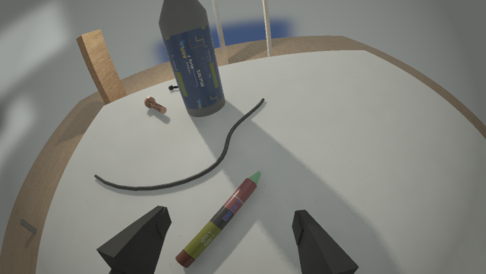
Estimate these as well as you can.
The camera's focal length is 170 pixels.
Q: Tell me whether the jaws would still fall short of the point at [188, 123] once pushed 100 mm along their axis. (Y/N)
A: Y.
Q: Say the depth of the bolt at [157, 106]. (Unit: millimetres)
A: 279 mm.
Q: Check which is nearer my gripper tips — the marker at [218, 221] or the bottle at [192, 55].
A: The marker.
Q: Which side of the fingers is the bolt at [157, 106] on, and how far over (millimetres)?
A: 146 mm to the left.
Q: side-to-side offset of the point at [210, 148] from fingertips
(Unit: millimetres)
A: 33 mm to the left.
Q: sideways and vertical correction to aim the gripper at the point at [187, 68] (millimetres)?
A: 66 mm to the left; 107 mm up.
